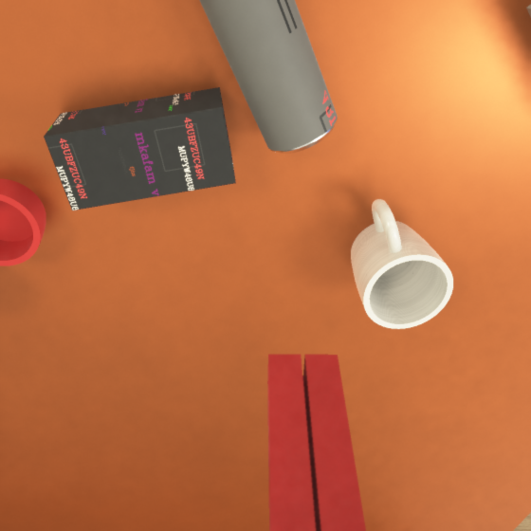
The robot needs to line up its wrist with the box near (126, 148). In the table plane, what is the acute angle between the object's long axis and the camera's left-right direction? 8°
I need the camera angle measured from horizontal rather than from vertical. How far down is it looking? 56°
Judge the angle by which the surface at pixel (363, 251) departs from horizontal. 84°
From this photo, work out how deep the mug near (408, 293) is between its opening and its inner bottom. 62 mm
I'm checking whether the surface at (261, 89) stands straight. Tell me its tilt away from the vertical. 57°
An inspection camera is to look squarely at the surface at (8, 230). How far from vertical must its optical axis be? 0°
